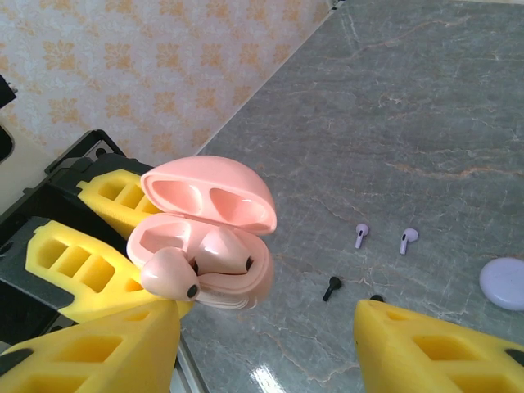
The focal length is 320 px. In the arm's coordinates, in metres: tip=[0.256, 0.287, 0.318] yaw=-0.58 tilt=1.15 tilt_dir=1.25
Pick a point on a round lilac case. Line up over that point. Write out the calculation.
Round lilac case: at (506, 282)
Going straight down, the gripper lands at: (418, 389)
Error right in the image ≈ 0.101 m
Error up in the image ≈ 0.081 m
Image right, in the arm's axes = (cos(yaw), sin(yaw)) = (cos(-0.58), sin(-0.58)) = (0.836, -0.548)
Image up, in the arm's axes = (-sin(yaw), cos(yaw)) = (0.548, 0.836)
Move = error right × image right + error up × image up = 0.101 × (0.836, -0.548) + 0.081 × (0.548, 0.836) = (0.129, 0.012) m
Goal = tip + move = (0.256, 0.287) + (0.129, 0.012) = (0.385, 0.299) m
Distance to move = √(0.129² + 0.012²) = 0.130 m
Lined up already (within 0.02 m)? 0.130 ≥ 0.02, so no
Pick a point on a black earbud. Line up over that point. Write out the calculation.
Black earbud: at (332, 286)
Going straight down, the gripper lands at: (418, 389)
Error right in the image ≈ -0.072 m
Error up in the image ≈ 0.111 m
Image right, in the arm's axes = (cos(yaw), sin(yaw)) = (cos(-0.58), sin(-0.58)) = (0.836, -0.548)
Image up, in the arm's axes = (-sin(yaw), cos(yaw)) = (0.548, 0.836)
Move = error right × image right + error up × image up = -0.072 × (0.836, -0.548) + 0.111 × (0.548, 0.836) = (0.001, 0.132) m
Goal = tip + move = (0.256, 0.287) + (0.001, 0.132) = (0.257, 0.419) m
Distance to move = √(0.001² + 0.132²) = 0.132 m
Lined up already (within 0.02 m)? 0.132 ≥ 0.02, so no
